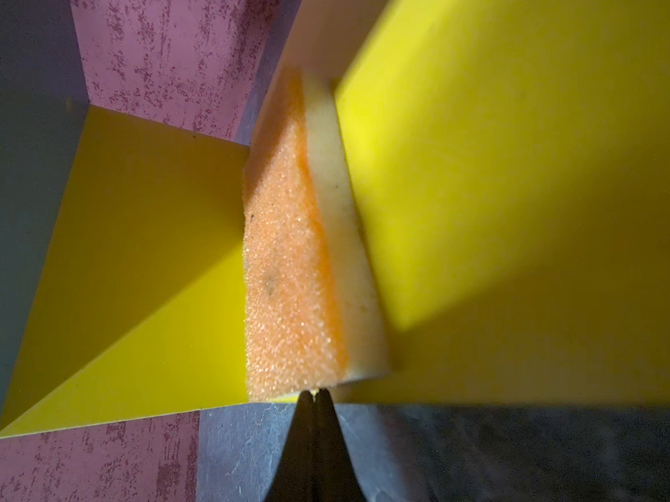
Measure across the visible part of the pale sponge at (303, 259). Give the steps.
True size ≈ 12.2 cm
Endpoints: (281, 71), (319, 387)
Size in the image = √((319 - 281)² + (387 - 71)²) = 318 px
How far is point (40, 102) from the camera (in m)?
0.152
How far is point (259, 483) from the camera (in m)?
0.187
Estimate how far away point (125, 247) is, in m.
0.185
